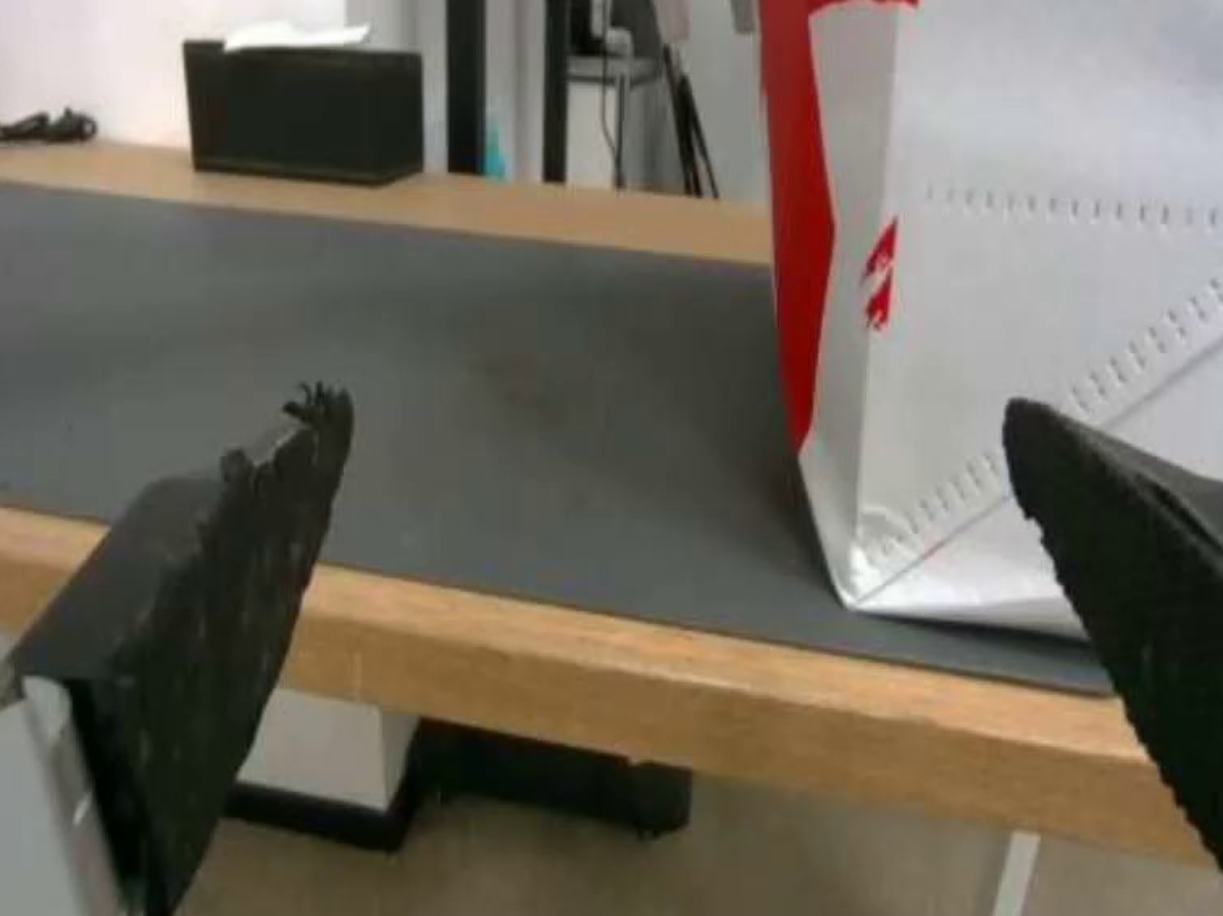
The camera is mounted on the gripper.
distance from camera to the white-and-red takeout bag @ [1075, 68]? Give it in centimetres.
About 20.8 centimetres

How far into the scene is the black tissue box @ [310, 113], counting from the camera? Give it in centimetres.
About 75.2 centimetres

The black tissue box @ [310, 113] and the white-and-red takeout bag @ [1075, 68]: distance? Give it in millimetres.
About 704 millimetres

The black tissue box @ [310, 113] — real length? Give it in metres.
About 0.224 metres

